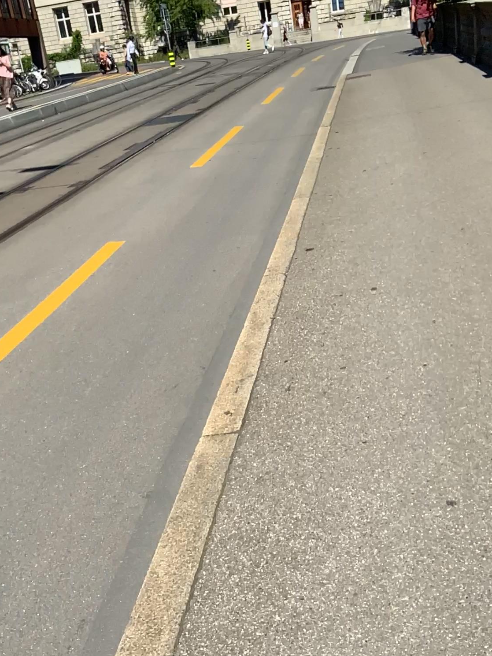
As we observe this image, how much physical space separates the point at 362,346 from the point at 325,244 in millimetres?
1559

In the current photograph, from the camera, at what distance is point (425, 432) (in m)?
2.39

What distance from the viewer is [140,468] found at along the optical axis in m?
2.66

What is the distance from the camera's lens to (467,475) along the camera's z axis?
2.14 meters

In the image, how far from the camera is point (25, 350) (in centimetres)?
394

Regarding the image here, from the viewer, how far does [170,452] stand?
2733 mm

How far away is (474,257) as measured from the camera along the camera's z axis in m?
3.83

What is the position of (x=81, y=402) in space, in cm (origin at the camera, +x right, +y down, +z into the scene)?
(-74, 34, 321)

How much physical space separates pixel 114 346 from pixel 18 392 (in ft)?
1.84

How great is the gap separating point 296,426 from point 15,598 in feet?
3.53

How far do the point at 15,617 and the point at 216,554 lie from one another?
611mm

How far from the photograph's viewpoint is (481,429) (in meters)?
2.35

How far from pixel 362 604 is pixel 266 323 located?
1897 millimetres

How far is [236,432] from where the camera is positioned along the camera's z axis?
8.60 ft

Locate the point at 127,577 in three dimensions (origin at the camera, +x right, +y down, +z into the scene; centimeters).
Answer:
(-35, 75, 213)

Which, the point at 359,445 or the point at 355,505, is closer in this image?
the point at 355,505

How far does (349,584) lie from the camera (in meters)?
1.83

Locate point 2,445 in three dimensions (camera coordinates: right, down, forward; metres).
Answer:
(-1.01, 0.49, 2.97)

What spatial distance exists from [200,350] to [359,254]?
4.04 ft
